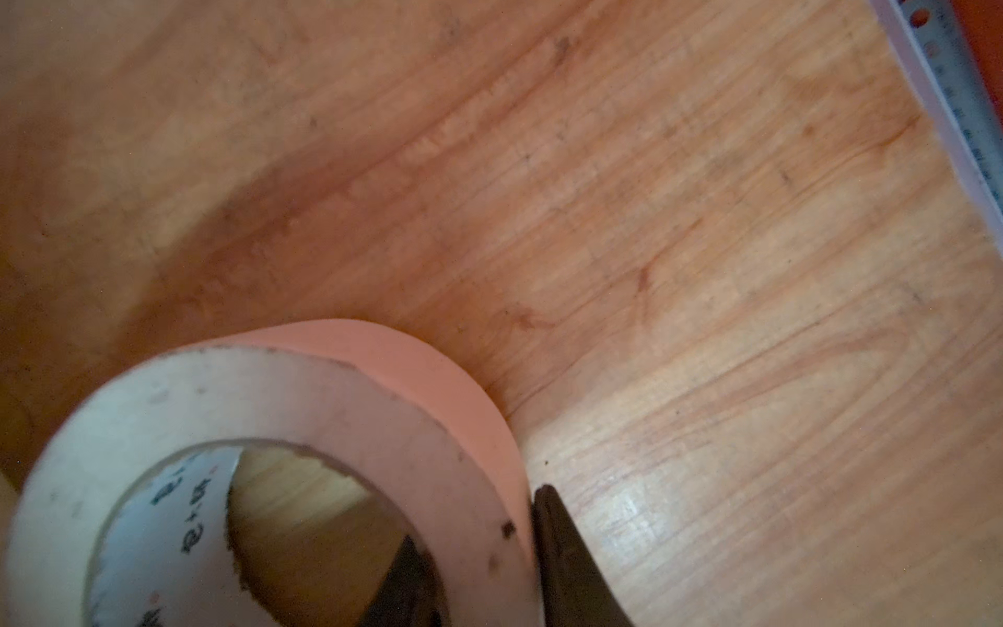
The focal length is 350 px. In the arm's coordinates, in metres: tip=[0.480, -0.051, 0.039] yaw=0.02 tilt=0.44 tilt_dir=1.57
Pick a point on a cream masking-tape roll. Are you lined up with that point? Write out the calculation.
Cream masking-tape roll: at (120, 556)
Where the gripper would land: (494, 507)
Error right in the picture ≈ -0.081 m
Error up in the picture ≈ 0.000 m
Picture right, in the arm's axes = (cos(yaw), sin(yaw)) = (cos(0.02), sin(0.02)) = (1.000, 0.020)
Picture up, in the arm's axes = (-sin(yaw), cos(yaw)) = (-0.020, 1.000)
Move = error right · picture right + error up · picture up = -0.081 · (1.000, 0.020) + 0.000 · (-0.020, 1.000) = (-0.081, -0.002) m
Target = tip + move = (0.480, -0.051) + (-0.081, -0.002) = (0.399, -0.053) m
Distance to move = √((-0.081)² + (-0.002)²) = 0.081 m
Lined up (within 0.02 m)? 0.081 ≥ 0.02, so no
